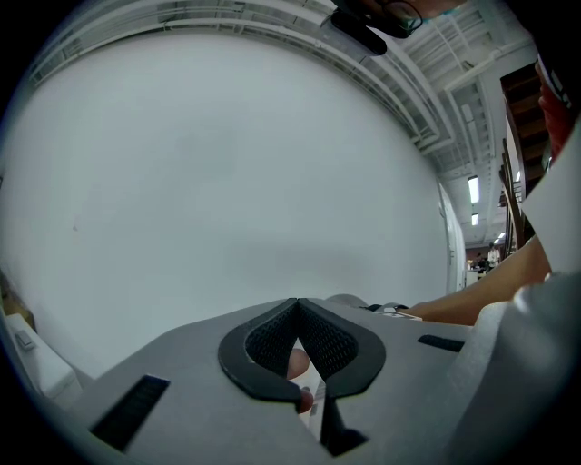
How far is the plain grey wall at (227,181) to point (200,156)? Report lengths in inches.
4.1
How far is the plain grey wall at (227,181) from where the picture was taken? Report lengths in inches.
12.1
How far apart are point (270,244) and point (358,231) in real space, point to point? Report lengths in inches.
12.2
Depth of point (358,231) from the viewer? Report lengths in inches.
17.8
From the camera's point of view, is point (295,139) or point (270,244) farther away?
point (295,139)
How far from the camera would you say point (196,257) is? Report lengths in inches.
10.1
